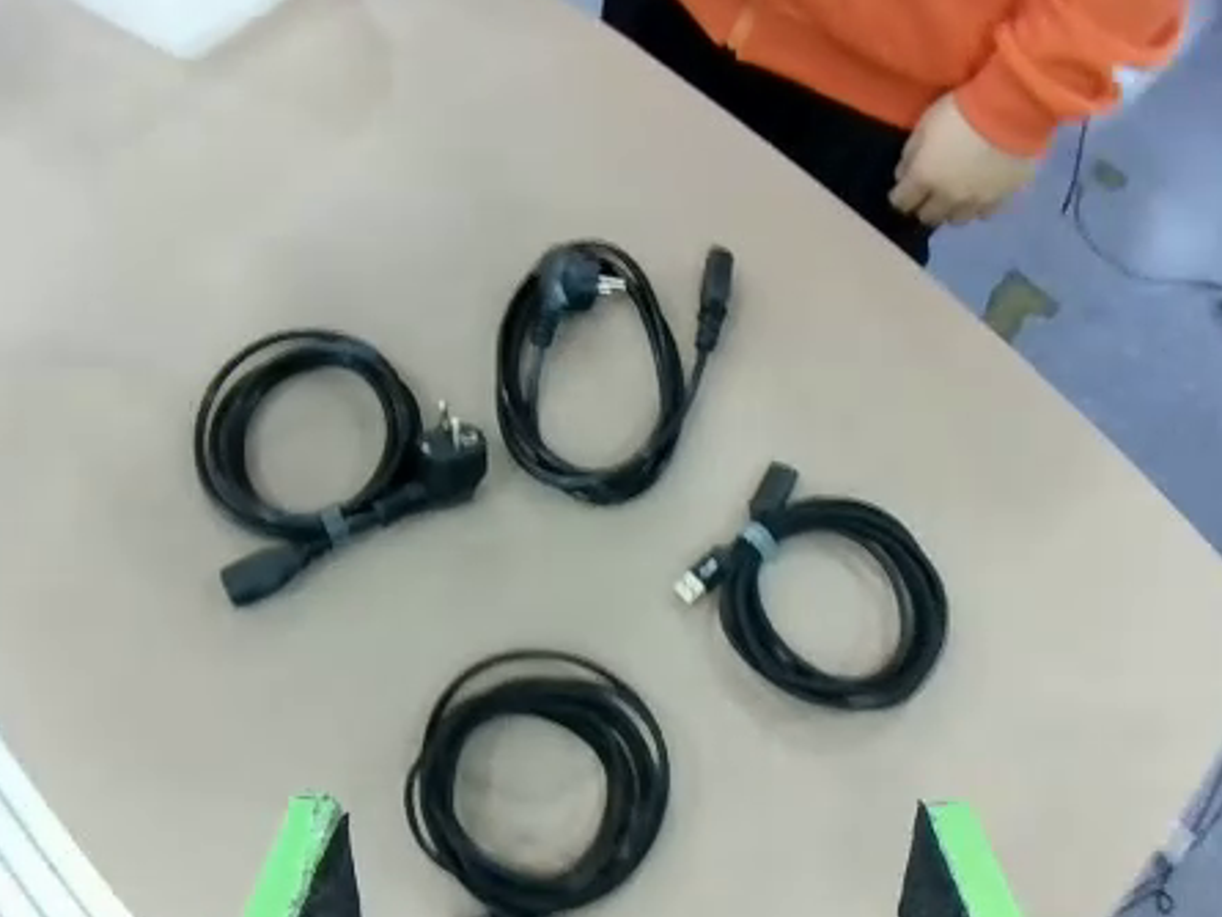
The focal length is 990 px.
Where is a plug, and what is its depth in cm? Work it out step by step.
Pixel: (451, 448)
Edges: (431, 502), (470, 424)
Apparent span = √((470 - 431)² + (502 - 424)²) = 87 px
Actual span ≈ 4.6 cm
Depth = focal length · actual span / apparent span = 990 · 4.6 / 87 = 52.3 cm
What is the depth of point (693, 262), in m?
0.583
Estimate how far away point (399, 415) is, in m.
0.525
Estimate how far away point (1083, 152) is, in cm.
178.3
